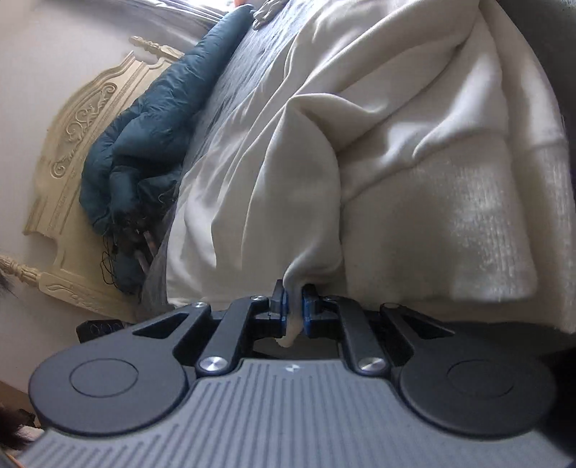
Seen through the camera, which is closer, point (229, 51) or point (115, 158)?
point (115, 158)

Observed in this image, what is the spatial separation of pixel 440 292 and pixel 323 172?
68 mm

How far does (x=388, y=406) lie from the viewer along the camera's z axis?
4.3cm

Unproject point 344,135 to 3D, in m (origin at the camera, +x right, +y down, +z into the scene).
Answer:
(0.022, -0.039, 0.111)

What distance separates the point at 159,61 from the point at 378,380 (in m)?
2.227

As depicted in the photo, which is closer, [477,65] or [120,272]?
[477,65]

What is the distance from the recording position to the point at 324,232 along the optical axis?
11.0cm

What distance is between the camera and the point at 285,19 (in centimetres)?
49.4

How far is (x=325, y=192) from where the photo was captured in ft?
0.364

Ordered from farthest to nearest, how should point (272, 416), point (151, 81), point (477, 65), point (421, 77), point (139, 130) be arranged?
point (151, 81) > point (139, 130) > point (421, 77) > point (477, 65) > point (272, 416)

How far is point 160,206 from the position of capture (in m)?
0.865

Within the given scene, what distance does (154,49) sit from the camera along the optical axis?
1.545 metres

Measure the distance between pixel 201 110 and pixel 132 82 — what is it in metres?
0.884

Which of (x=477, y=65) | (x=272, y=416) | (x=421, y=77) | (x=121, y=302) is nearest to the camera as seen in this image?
(x=272, y=416)

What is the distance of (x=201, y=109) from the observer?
1073 mm

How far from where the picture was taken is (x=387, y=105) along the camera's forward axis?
111mm

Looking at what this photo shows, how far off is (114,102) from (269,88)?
1.631m

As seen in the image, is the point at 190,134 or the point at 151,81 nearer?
the point at 190,134

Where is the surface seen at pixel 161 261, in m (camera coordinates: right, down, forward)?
(-0.322, 0.088, 0.599)

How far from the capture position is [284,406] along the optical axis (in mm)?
45

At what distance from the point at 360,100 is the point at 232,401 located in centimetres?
13.3

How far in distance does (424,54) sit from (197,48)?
1.401 meters

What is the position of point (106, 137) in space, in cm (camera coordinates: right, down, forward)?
(-94.7, -44.7, 106.6)
